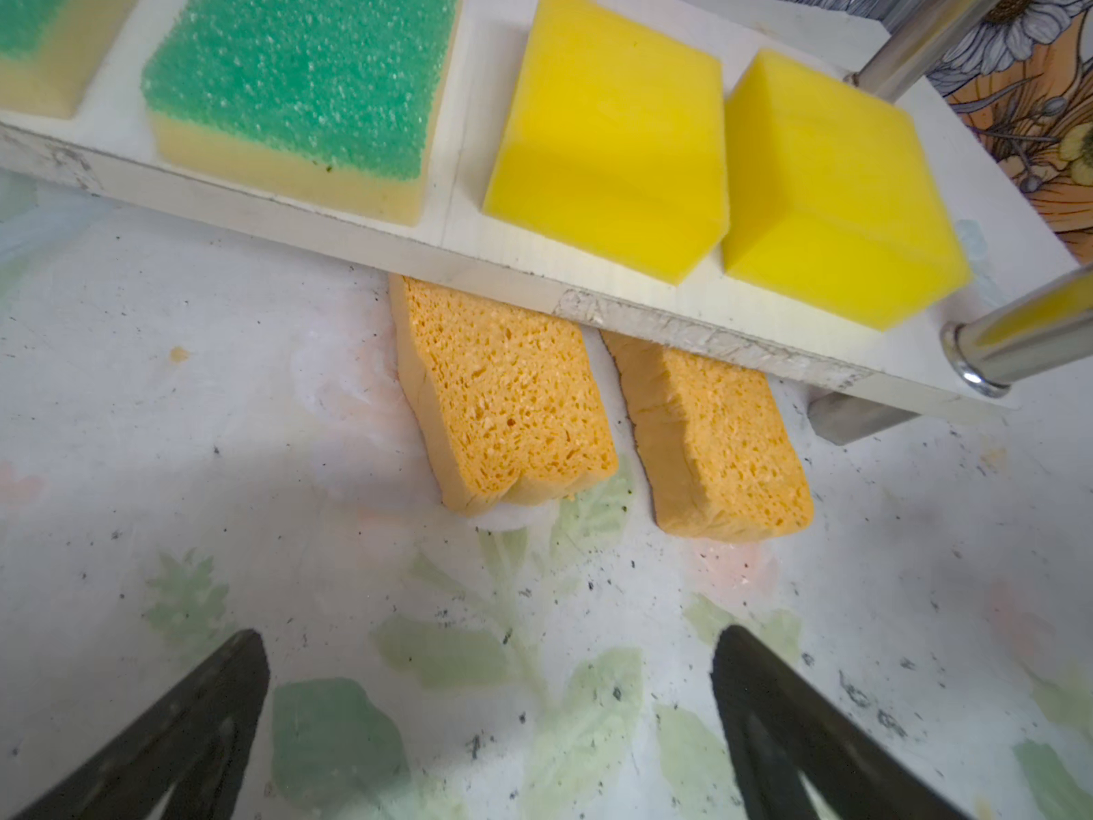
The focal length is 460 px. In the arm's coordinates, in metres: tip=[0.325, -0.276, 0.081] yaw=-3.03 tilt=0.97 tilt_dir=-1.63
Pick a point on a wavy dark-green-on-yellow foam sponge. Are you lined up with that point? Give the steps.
Wavy dark-green-on-yellow foam sponge: pixel (315, 78)
Going straight down, the gripper lands at: (437, 660)
Offset right in the picture ≈ -0.053 m
Offset up in the picture ≈ 0.129 m
Picture right, in the arm's axes = (cos(yaw), sin(yaw)) = (cos(-3.03), sin(-3.03)) = (-0.994, -0.111)
Picture up, in the arm's axes = (-sin(yaw), cos(yaw)) = (0.111, -0.994)
Move = offset right × picture right + offset up × picture up = -0.053 × (-0.994, -0.111) + 0.129 × (0.111, -0.994) = (0.067, -0.122) m
Target = tip + move = (0.325, -0.276) + (0.067, -0.122) = (0.392, -0.398) m
Length of the move = √(0.067² + (-0.122)²) = 0.139 m
Lined up (within 0.02 m)? 0.139 ≥ 0.02, so no
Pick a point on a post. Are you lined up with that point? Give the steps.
Post: pixel (935, 26)
Going straight down, the gripper lands at: (437, 660)
Offset right in the picture ≈ 0.209 m
Offset up in the picture ≈ 0.247 m
Picture right, in the arm's axes = (cos(yaw), sin(yaw)) = (cos(-3.03), sin(-3.03)) = (-0.994, -0.111)
Picture up, in the arm's axes = (-sin(yaw), cos(yaw)) = (0.111, -0.994)
Move = offset right × picture right + offset up × picture up = 0.209 × (-0.994, -0.111) + 0.247 × (0.111, -0.994) = (-0.180, -0.269) m
Target = tip + move = (0.325, -0.276) + (-0.180, -0.269) = (0.145, -0.545) m
Length of the move = √((-0.180)² + (-0.269)²) = 0.324 m
Lined up (within 0.02 m)? 0.324 ≥ 0.02, so no
